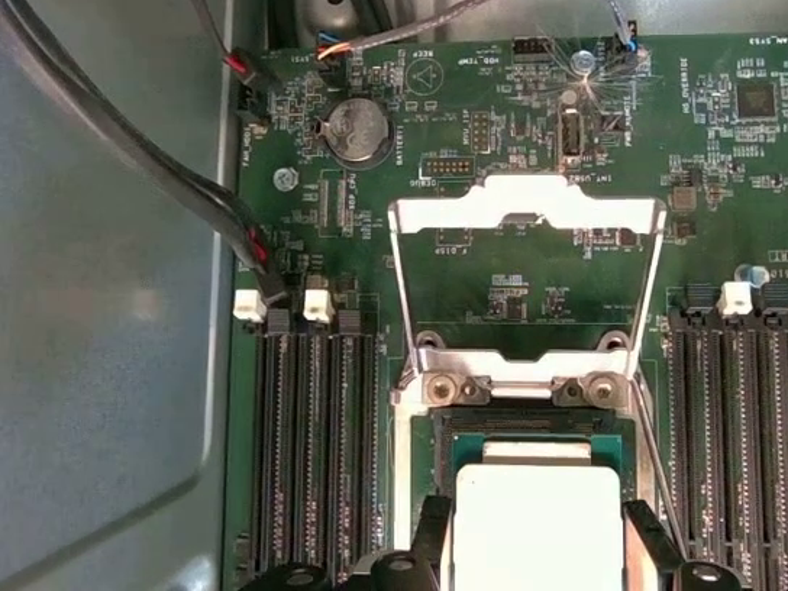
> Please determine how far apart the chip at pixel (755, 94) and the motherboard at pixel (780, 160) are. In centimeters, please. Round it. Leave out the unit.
2
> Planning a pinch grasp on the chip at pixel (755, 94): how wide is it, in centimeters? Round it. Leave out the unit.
1
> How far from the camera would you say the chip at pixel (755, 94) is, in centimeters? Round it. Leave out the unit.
18
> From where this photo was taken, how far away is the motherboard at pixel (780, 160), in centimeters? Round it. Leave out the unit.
17
